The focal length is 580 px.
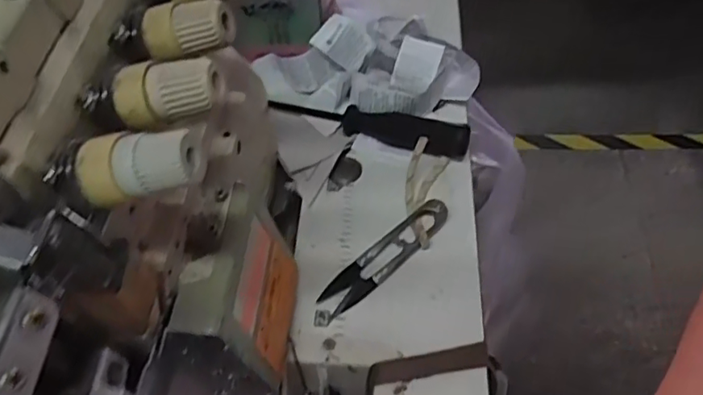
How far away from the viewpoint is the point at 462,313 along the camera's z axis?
1.105 ft

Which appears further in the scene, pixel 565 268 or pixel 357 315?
pixel 565 268

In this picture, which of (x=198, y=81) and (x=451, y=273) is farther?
(x=451, y=273)

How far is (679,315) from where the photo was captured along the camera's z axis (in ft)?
3.69

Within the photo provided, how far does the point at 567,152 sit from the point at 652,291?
1.232 feet

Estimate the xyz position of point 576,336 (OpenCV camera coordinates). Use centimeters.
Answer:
(42.6, 26.4, 109.6)

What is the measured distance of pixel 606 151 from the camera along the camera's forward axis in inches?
54.24

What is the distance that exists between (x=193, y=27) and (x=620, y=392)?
3.676ft

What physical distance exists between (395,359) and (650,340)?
0.98 m

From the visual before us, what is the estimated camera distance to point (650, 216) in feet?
4.16

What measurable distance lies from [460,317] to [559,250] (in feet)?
2.91

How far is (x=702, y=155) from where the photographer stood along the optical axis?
4.448 feet

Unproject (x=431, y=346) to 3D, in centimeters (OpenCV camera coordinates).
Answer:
(4.5, 8.4, 32.5)

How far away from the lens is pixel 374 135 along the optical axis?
41.5 centimetres

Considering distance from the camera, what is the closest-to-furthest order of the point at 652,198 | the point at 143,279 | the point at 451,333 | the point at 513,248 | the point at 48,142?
the point at 48,142, the point at 143,279, the point at 451,333, the point at 513,248, the point at 652,198

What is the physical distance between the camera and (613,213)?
1.25 metres

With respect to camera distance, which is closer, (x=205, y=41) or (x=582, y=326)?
(x=205, y=41)

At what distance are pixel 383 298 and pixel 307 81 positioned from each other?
18.5 centimetres

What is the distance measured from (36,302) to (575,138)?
1.41m

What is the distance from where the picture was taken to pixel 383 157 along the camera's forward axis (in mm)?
409

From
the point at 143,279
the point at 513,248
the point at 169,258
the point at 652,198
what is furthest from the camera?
the point at 652,198

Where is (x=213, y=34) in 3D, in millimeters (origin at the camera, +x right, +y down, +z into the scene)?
(-51, -60, 213)

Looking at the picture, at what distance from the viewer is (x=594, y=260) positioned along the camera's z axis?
3.848ft
